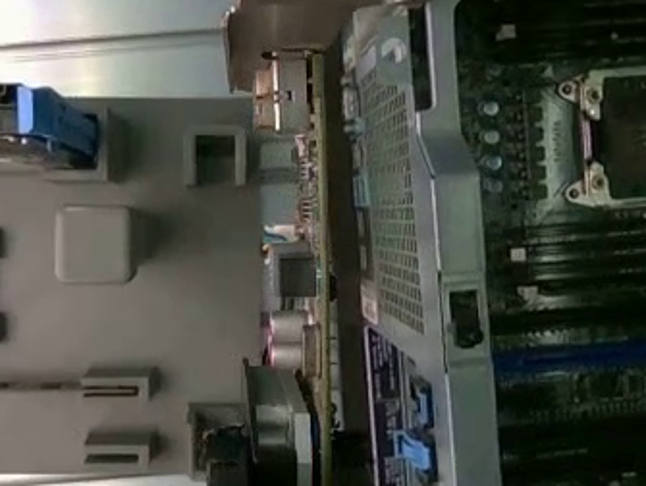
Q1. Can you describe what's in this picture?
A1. A close view of computer hardware, with a green circuit board seen edge-on in the middle, a plain grey panel with raised block shapes on the left, and a perforated metal bracket beside a dark motherboard on the right.

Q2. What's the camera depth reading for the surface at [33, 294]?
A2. About 15.9 inches from the camera.

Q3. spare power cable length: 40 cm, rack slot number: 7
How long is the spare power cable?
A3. The spare power cable is 40 cm long.

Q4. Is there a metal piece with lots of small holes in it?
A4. Yes, there is.

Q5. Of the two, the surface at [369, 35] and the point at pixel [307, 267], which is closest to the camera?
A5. Looks like the point at pixel [307, 267].

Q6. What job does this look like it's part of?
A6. Computer hardware assembly or servicing

